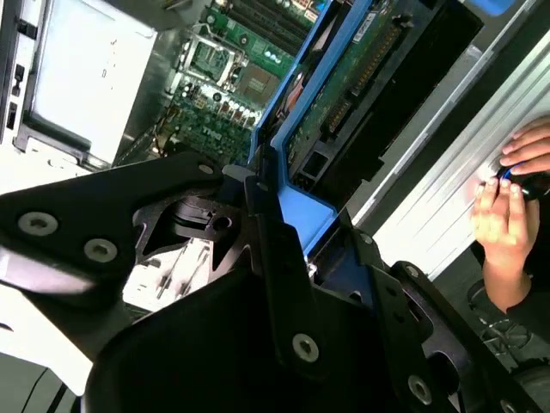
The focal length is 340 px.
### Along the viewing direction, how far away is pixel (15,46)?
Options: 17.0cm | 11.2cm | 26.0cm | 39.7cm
26.0cm

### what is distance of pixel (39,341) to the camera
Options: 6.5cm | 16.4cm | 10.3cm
6.5cm

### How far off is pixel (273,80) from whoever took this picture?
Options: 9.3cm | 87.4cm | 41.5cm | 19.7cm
41.5cm

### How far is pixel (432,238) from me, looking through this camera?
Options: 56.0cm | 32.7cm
56.0cm

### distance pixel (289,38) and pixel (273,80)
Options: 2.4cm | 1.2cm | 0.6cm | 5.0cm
5.0cm

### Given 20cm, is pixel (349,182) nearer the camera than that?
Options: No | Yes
Yes

